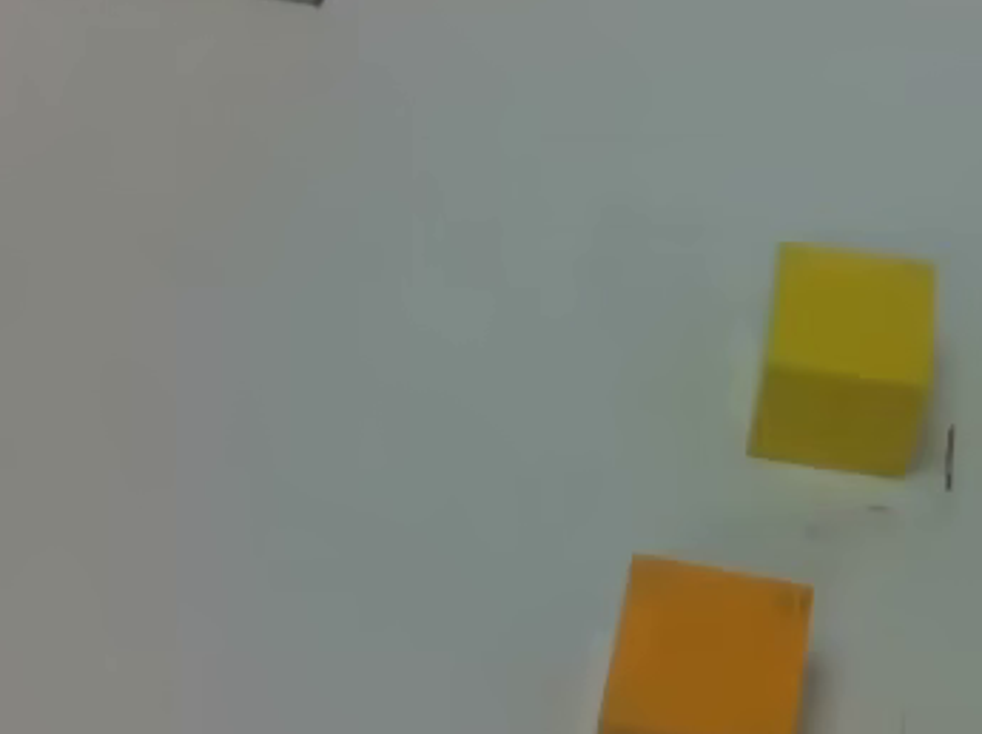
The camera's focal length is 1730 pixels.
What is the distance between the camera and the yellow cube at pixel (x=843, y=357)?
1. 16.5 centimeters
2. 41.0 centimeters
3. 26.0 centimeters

2. 41.0 centimeters

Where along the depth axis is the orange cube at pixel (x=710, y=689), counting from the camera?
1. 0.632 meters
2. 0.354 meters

2. 0.354 meters

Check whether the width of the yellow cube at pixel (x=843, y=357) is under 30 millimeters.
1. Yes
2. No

2. No

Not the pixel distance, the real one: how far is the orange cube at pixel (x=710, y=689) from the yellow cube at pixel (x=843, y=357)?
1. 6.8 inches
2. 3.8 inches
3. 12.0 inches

2. 3.8 inches

